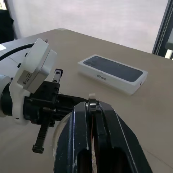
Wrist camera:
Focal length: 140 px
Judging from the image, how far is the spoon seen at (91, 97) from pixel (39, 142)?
They're about 113 millimeters apart.
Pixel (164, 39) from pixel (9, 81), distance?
They're about 720 millimeters apart.
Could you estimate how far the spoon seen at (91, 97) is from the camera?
About 88 millimeters.
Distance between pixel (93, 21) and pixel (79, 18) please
104 millimeters
